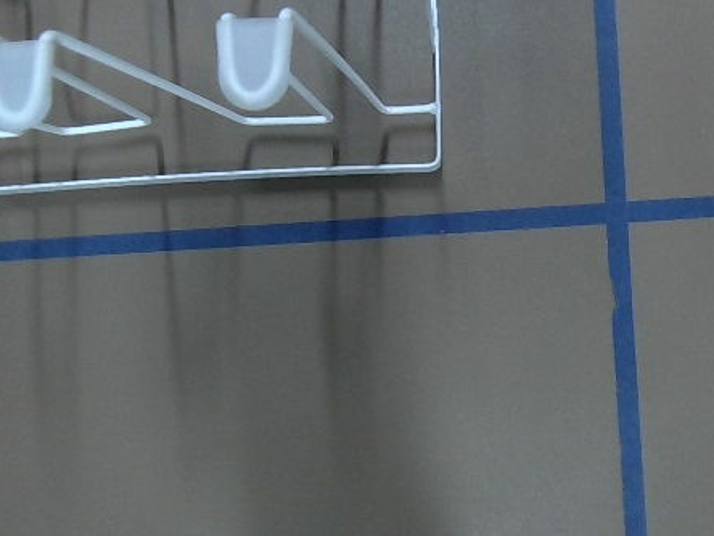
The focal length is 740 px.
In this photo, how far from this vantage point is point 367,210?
0.355 meters

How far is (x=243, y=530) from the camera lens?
363 millimetres

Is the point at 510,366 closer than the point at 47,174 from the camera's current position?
Yes

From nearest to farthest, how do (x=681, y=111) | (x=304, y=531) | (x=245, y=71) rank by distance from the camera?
(x=245, y=71) → (x=681, y=111) → (x=304, y=531)

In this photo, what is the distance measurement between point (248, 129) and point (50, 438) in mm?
180

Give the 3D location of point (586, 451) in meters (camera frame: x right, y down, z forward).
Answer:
(0.106, 0.085, 0.341)

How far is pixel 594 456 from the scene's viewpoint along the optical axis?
0.340 m

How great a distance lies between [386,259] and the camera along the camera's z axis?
0.354 m

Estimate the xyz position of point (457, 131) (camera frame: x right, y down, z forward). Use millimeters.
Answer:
(48, -65, 350)

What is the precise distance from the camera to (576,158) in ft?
1.121

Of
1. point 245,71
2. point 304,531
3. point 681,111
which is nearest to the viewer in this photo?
point 245,71

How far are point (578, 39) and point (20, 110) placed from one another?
24.5 cm

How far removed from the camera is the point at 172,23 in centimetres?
36.8

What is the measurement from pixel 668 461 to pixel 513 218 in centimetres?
13.2

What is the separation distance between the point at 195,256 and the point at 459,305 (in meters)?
0.130

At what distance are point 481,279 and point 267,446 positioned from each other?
5.12 inches

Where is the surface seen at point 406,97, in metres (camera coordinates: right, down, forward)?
(0.023, -0.082, 0.353)

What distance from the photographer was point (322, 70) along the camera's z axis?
0.359 metres

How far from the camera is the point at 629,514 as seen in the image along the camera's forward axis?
0.338 metres

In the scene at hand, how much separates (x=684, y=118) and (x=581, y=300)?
3.81 inches

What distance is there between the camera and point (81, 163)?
1.229ft

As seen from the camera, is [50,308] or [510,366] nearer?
[510,366]
